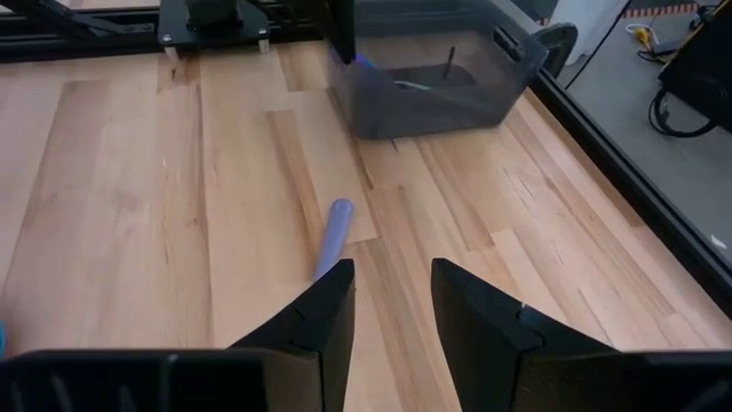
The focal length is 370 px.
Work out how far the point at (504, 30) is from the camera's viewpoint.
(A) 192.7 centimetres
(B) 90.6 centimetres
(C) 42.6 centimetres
C
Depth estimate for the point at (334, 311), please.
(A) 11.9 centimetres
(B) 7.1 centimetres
B
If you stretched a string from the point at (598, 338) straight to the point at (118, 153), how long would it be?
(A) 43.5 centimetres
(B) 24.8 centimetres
A
